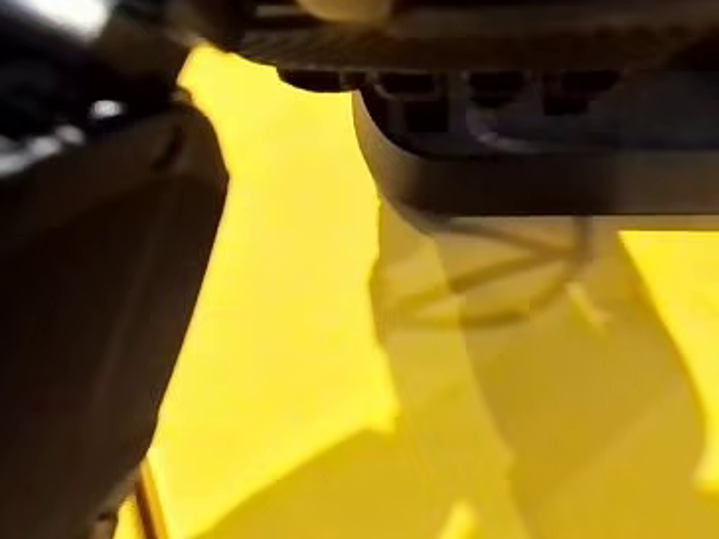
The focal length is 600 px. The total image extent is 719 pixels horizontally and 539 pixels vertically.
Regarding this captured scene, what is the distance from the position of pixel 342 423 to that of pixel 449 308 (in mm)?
51

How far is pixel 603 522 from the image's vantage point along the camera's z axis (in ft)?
0.507

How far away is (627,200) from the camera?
0.723 ft

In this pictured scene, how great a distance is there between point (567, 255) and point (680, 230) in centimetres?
5.2

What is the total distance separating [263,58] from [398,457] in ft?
0.403

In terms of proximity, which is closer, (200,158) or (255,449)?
(200,158)

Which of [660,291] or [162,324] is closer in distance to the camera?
[162,324]

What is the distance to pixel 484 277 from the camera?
0.203 m

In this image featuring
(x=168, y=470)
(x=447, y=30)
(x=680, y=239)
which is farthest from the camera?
(x=680, y=239)

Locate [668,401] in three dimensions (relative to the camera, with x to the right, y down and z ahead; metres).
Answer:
(0.093, 0.040, 0.177)

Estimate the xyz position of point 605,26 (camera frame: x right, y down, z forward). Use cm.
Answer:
(2.6, -2.6, 5.9)

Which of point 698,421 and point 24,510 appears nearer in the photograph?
point 24,510

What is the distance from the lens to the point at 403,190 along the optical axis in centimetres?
21.5

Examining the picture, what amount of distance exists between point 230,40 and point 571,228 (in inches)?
7.25

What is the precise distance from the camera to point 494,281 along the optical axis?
20.3 centimetres

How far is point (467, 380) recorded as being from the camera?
17.9 cm

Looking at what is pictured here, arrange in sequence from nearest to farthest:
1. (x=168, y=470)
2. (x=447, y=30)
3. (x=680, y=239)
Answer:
(x=447, y=30) < (x=168, y=470) < (x=680, y=239)

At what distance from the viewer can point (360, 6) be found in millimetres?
58

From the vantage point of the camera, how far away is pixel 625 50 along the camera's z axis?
0.211 feet

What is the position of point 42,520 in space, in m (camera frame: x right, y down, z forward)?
(-0.033, 0.026, 0.070)

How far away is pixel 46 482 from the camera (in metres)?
0.067

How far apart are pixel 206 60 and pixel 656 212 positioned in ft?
0.713

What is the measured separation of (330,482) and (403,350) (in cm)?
4.3
